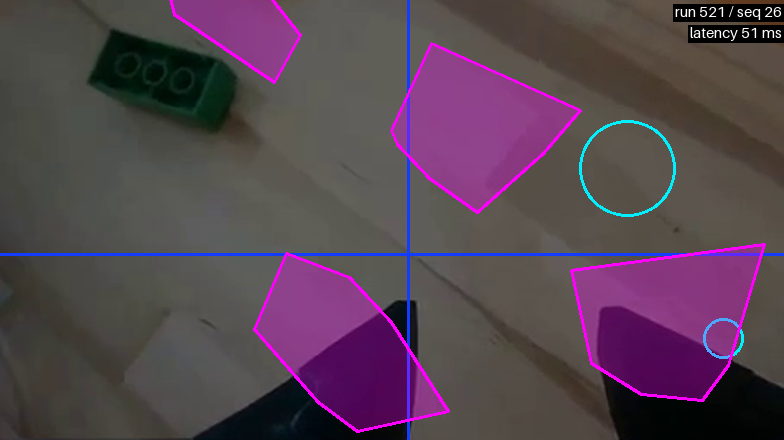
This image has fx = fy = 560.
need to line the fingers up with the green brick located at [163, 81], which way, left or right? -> left
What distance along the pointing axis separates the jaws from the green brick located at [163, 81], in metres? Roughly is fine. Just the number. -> 0.18
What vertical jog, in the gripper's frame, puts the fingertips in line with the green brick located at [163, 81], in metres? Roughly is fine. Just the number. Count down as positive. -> -0.03
